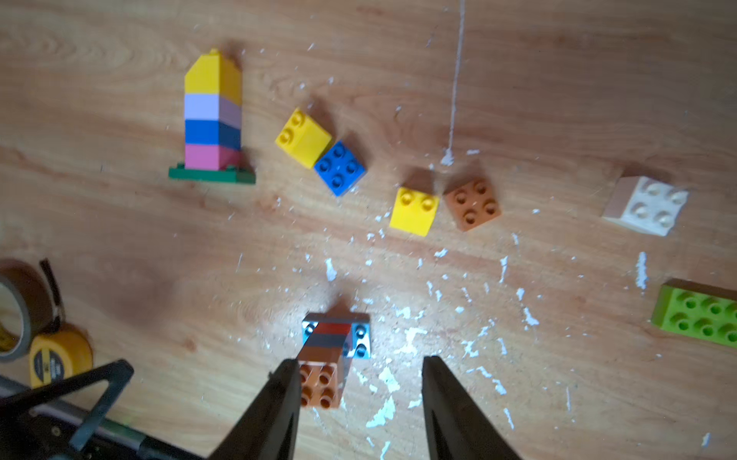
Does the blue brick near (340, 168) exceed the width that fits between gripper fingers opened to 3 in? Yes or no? No.
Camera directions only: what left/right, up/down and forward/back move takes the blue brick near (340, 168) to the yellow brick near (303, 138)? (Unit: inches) left by 1.2, up by 0.9, back by 0.2
